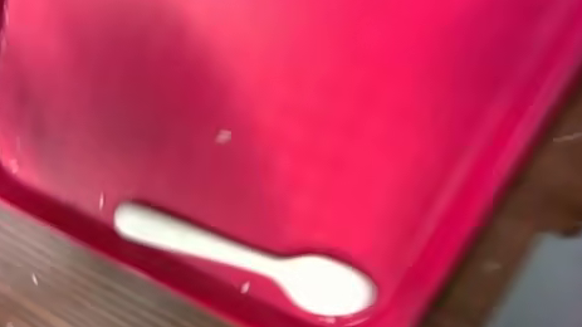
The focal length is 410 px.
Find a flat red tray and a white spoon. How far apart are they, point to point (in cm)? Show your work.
Flat red tray: pixel (225, 98), depth ≈ 22.1 cm
White spoon: pixel (252, 264), depth ≈ 23.7 cm
Offset in the image plane ≈ 9.3 cm
Depth offset = 23.7 − 22.1 = 1.6 cm
Total distance = √(offset in the image plane² + depth offset²) = √(9.3² + 1.6²) = 9.4 cm
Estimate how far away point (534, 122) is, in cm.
17.8
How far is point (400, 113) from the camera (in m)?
0.201
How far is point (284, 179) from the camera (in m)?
0.224
